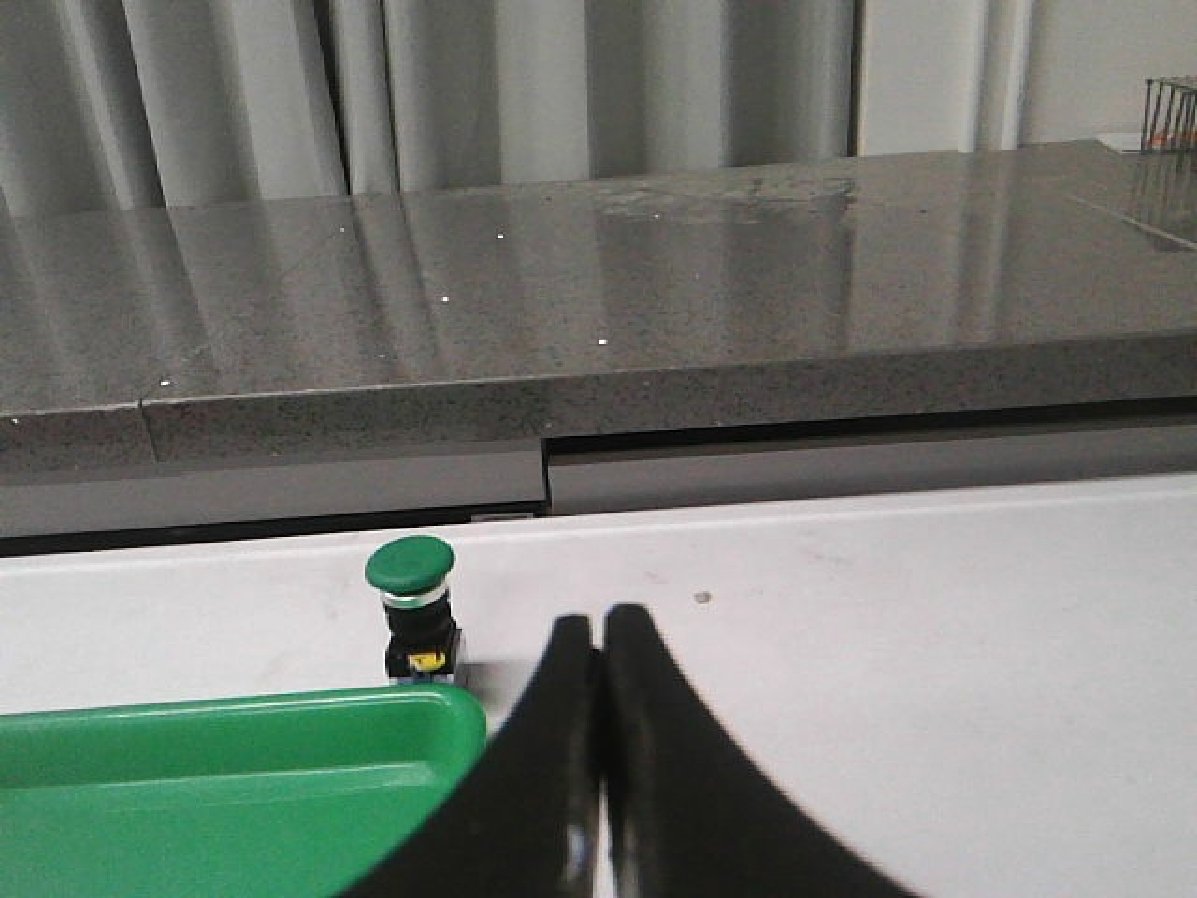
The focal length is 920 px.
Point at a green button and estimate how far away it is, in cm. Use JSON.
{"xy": [408, 565], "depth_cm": 39.7}
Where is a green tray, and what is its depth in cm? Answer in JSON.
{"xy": [275, 794], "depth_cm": 39.0}
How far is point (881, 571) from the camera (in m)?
0.502
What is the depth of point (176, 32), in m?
1.046
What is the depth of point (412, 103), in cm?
106.2
